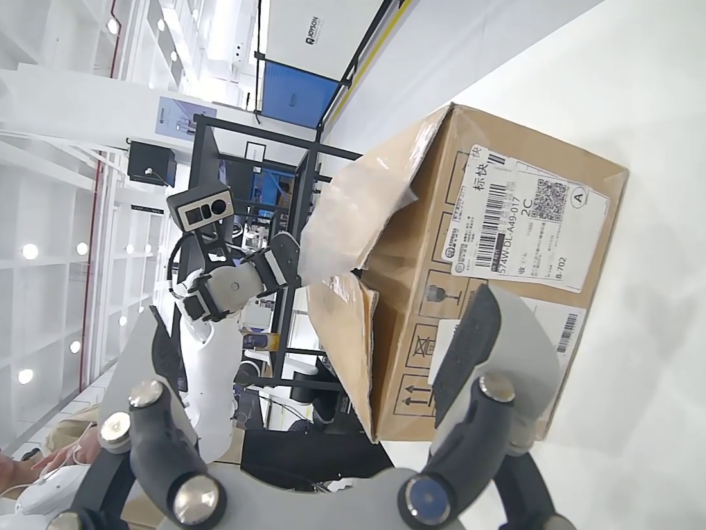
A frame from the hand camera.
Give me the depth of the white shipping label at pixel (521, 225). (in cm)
Around 22 centimetres.
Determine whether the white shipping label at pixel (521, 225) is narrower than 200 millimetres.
yes
